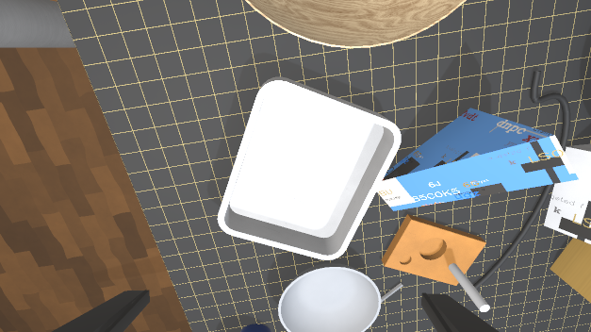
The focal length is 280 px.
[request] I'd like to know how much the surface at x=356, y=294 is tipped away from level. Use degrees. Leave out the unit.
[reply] 34
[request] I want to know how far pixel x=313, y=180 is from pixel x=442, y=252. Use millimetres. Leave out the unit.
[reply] 185
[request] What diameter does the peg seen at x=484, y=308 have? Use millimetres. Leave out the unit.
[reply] 11
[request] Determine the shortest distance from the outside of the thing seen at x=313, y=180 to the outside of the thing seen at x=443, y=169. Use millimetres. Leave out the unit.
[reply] 7
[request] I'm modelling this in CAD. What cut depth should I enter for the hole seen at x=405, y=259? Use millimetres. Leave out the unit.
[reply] 4
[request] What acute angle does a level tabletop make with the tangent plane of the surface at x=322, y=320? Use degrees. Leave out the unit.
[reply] 42
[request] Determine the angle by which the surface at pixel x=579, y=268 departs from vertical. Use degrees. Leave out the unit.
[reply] 0
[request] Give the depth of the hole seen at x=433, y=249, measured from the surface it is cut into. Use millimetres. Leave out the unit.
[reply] 8
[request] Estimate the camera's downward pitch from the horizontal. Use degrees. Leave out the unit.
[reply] 67
